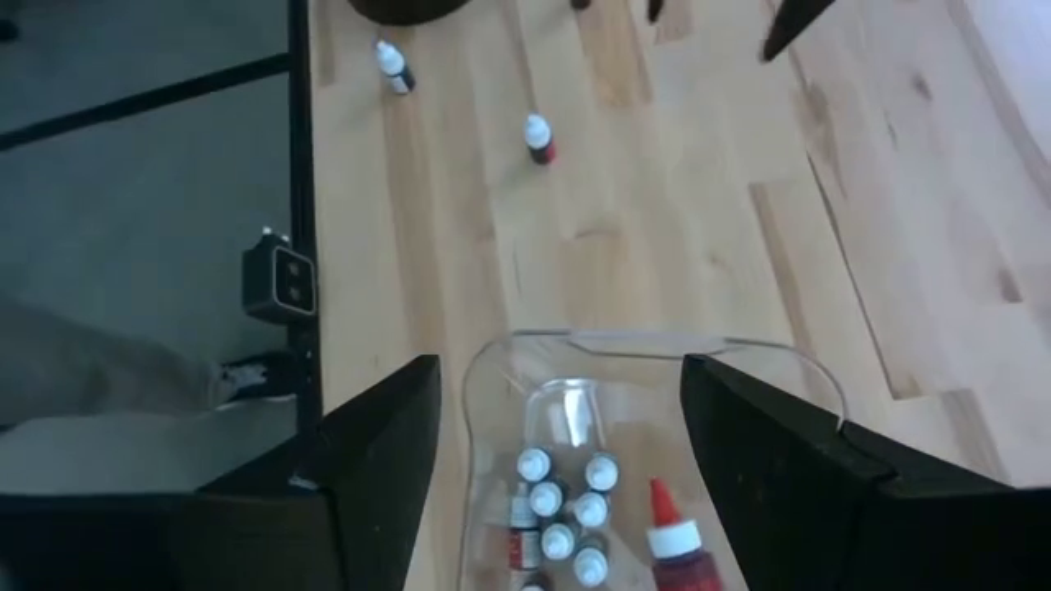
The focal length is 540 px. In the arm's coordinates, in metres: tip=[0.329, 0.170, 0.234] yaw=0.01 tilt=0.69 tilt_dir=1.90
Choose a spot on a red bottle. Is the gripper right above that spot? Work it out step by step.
Red bottle: at (683, 565)
Spot straight below the gripper: (637, 427)
Gap right in the image ≈ 0.022 m
Gap up in the image ≈ -0.072 m
Image right, in the arm's axes = (cos(yaw), sin(yaw)) = (cos(0.01), sin(0.01)) = (1.000, 0.010)
Image up, in the arm's axes = (-sin(yaw), cos(yaw)) = (-0.010, 1.000)
Move = gap right × image right + gap up × image up = 0.022 × (1.000, 0.010) + (-0.072) × (-0.010, 1.000) = (0.023, -0.072) m
Target = tip + move = (0.329, 0.170) + (0.023, -0.072) = (0.352, 0.098) m
Length of the move = √(0.023² + (-0.072)²) = 0.076 m
Lined up (within 0.02 m)? 0.076 ≥ 0.02, so no
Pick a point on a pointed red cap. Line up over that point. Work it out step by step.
Pointed red cap: at (665, 514)
Spot straight below the gripper: (637, 427)
Gap right in the image ≈ 0.015 m
Gap up in the image ≈ -0.048 m
Image right, in the arm's axes = (cos(yaw), sin(yaw)) = (cos(0.01), sin(0.01)) = (1.000, 0.010)
Image up, in the arm's axes = (-sin(yaw), cos(yaw)) = (-0.010, 1.000)
Move = gap right × image right + gap up × image up = 0.015 × (1.000, 0.010) + (-0.048) × (-0.010, 1.000) = (0.015, -0.048) m
Target = tip + move = (0.329, 0.170) + (0.015, -0.048) = (0.344, 0.122) m
Length of the move = √(0.015² + (-0.048)²) = 0.050 m
Lined up before the move (within 0.02 m)? 0.050 ≥ 0.02, so no
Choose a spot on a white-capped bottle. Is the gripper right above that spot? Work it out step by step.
White-capped bottle: at (396, 71)
Spot straight below the gripper: (637, 427)
Gap right in the image ≈ -0.164 m
Gap up in the image ≈ 0.266 m
Image right, in the arm's axes = (cos(yaw), sin(yaw)) = (cos(0.01), sin(0.01)) = (1.000, 0.010)
Image up, in the arm's axes = (-sin(yaw), cos(yaw)) = (-0.010, 1.000)
Move = gap right × image right + gap up × image up = -0.164 × (1.000, 0.010) + 0.266 × (-0.010, 1.000) = (-0.167, 0.264) m
Target = tip + move = (0.329, 0.170) + (-0.167, 0.264) = (0.162, 0.434) m
Length of the move = √((-0.167)² + 0.264²) = 0.312 m
Lined up (within 0.02 m)? 0.312 ≥ 0.02, so no
